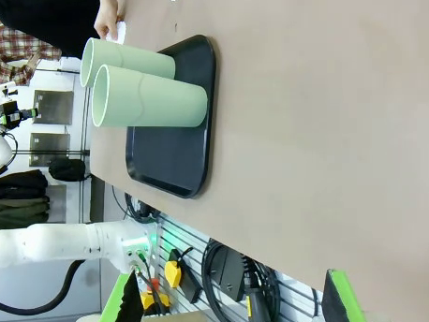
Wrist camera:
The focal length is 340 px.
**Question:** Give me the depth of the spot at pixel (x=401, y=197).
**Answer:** ~26.1 cm

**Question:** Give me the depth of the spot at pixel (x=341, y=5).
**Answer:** ~31.5 cm

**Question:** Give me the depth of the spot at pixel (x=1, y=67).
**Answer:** ~193.5 cm

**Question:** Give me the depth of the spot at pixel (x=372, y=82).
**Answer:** ~28.9 cm

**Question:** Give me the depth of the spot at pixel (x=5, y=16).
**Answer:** ~152.9 cm

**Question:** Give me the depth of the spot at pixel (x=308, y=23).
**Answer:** ~35.2 cm

